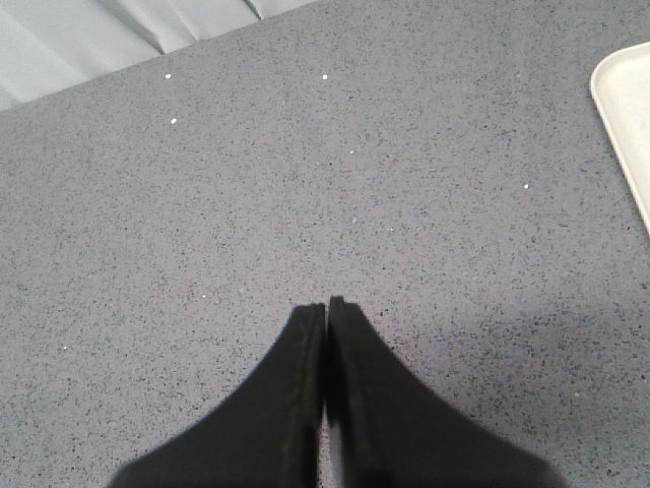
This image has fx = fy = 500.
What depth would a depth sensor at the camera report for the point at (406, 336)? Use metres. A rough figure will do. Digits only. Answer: 0.38
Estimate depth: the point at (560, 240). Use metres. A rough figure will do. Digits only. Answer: 0.37
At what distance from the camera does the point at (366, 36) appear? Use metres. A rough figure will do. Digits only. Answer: 0.54
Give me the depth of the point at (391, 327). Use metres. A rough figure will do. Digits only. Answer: 0.39
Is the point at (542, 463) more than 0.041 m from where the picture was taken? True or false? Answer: True
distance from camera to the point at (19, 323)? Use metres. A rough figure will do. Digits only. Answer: 0.53
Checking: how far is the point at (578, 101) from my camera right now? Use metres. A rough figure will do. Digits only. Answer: 0.42
